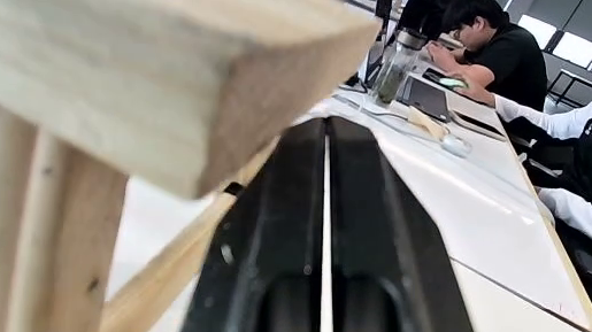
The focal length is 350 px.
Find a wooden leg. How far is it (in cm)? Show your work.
Position in the image: (75, 193)
Endpoints: (20, 252), (109, 267)
Size in the image = sqrt((109 - 20)^2 + (267 - 252)^2) = 90 px
Actual size: about 1.8 cm
Depth = focal length * actual size / size in the image = 350 * 1.8 / 90 = 7.0 cm
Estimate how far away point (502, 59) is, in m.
1.333
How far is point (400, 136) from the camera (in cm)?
71.1
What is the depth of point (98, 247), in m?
0.074
